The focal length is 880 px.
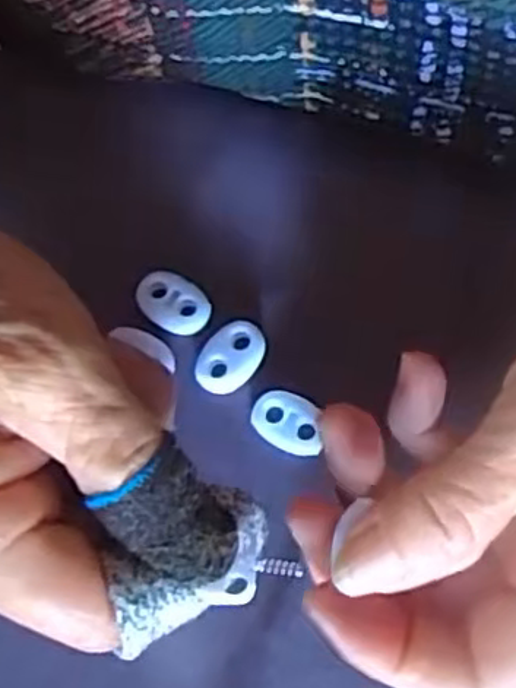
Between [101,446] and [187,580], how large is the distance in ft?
0.12

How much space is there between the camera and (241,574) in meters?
0.19

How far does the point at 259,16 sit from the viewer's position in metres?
0.24

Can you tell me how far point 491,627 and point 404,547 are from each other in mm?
32

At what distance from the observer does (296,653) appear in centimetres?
22.9

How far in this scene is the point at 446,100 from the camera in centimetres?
24.4

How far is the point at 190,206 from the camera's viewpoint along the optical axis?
0.27 m

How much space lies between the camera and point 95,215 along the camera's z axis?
0.28 m

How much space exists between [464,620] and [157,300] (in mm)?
124

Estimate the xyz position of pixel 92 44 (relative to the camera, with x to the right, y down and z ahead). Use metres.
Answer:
(-0.047, -0.085, 0.262)

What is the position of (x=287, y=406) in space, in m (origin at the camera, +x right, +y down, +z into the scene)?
(0.008, 0.018, 0.247)

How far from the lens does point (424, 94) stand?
24.5 centimetres

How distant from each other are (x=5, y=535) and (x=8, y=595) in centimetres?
1.3

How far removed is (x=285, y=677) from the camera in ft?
0.75

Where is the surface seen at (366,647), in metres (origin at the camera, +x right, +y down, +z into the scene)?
(0.025, 0.069, 0.193)

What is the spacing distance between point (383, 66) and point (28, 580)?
16.1 cm

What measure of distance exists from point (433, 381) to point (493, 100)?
3.09 inches

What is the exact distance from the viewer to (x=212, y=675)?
229 millimetres
